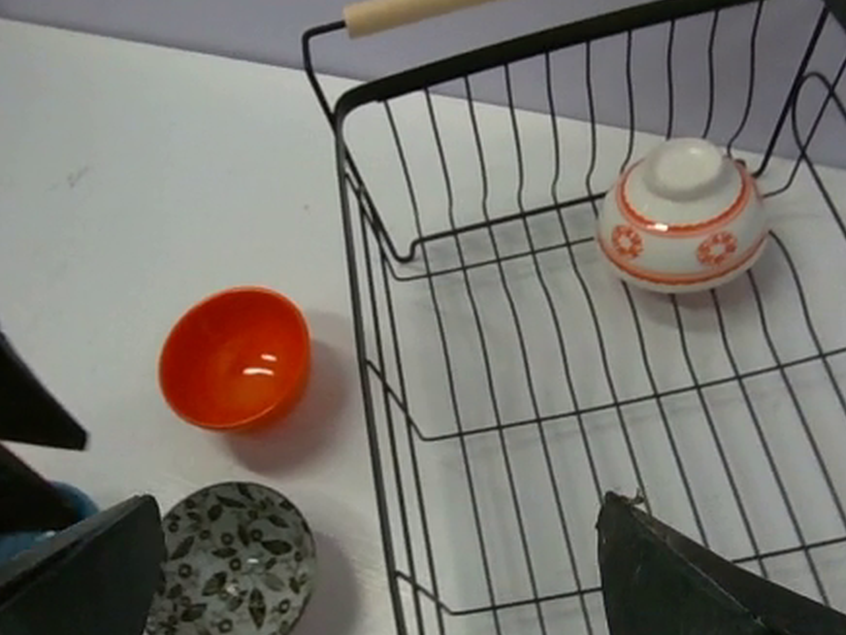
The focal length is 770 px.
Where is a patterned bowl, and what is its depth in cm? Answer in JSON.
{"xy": [235, 589], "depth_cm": 51.2}
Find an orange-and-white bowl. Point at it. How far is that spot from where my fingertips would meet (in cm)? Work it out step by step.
Where the fingertips would meet: pixel (376, 516), depth ≈ 14.9 cm
Orange-and-white bowl: pixel (683, 216), depth ≈ 48.0 cm
Ahead = object depth − fingertip depth = 48.0 − 14.9 = 33.1 cm
Right of the fingertips ≈ 18.3 cm
Down from the fingertips ≈ -14.8 cm
Distance = √(ahead² + right² + down²) = √(33.1² + 18.3² + (-14.8)²) = 40.6 cm
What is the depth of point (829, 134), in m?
0.539
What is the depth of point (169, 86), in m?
0.752
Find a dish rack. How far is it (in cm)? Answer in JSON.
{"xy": [804, 414], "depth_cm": 48.5}
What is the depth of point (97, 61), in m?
0.794
